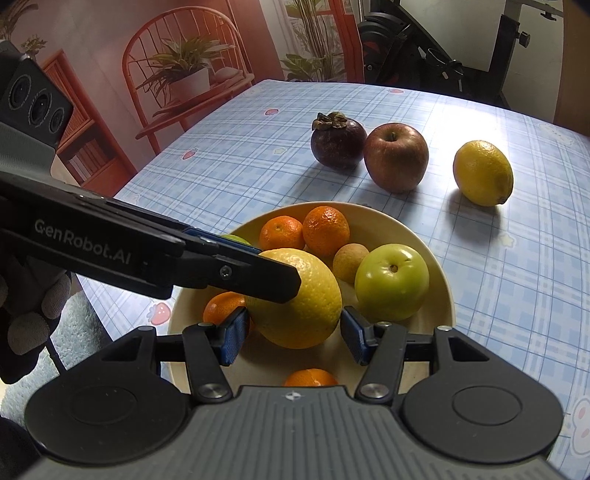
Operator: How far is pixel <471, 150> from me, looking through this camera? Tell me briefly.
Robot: Its depth is about 191 millimeters.
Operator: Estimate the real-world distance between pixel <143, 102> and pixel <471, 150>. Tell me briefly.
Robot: 918 millimeters
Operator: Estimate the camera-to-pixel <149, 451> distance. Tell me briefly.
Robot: 35 millimeters or so.
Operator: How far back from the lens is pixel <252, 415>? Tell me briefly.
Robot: Looks like 49 millimeters.
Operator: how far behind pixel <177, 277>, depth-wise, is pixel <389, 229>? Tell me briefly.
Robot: About 121 millimeters.
